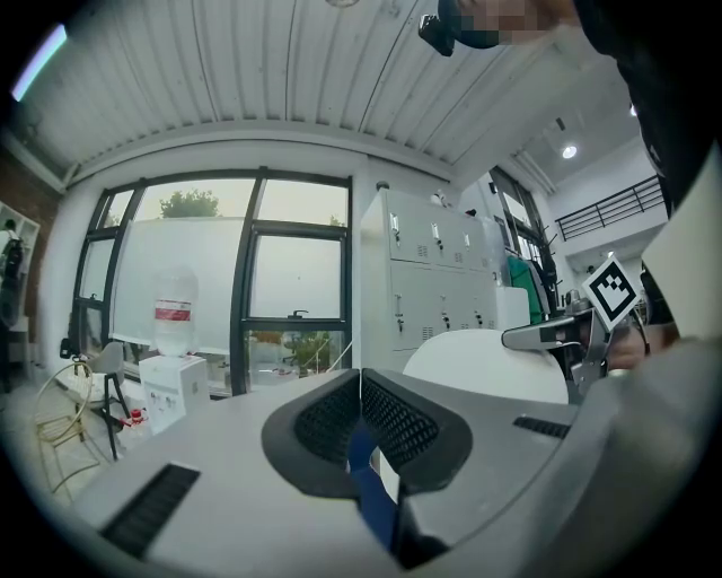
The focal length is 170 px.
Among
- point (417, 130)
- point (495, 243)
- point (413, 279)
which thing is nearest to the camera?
point (413, 279)

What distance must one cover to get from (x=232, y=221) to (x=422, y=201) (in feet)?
5.519

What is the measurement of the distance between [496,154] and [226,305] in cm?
308.1

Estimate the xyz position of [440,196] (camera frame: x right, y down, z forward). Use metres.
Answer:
(0.615, -0.676, 1.151)

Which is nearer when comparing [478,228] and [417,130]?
[478,228]

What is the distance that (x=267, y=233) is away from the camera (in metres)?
1.430

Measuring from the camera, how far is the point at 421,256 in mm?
940

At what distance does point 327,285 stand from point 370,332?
68.4cm

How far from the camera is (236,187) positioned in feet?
4.723

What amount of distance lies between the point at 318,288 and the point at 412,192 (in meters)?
1.430

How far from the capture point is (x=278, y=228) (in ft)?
4.713

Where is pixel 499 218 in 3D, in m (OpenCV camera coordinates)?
(2.215, -1.067, 2.176)

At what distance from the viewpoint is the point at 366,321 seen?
1122 mm

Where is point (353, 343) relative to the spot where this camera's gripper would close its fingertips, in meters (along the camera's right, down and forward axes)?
(-0.063, 0.455, 1.328)

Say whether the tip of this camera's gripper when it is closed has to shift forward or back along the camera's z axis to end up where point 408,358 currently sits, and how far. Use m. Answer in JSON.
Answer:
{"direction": "forward", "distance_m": 0.700}

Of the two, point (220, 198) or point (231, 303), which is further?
point (220, 198)

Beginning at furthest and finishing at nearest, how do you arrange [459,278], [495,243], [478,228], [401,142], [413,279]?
[401,142], [495,243], [478,228], [459,278], [413,279]

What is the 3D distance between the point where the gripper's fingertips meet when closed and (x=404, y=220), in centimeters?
98.1

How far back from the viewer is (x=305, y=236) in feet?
5.043

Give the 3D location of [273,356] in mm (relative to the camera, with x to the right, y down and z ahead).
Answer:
(-764, 628, 1354)

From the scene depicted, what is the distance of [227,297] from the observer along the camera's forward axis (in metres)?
1.262

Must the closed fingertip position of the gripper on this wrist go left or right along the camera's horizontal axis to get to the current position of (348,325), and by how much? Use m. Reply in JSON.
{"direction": "left", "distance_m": 0.115}

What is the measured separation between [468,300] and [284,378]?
1.608m

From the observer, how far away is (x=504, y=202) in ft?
9.714

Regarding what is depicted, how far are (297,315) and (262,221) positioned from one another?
3.030 feet

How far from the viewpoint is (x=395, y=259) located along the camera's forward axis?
0.886m

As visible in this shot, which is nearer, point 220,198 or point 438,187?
point 220,198
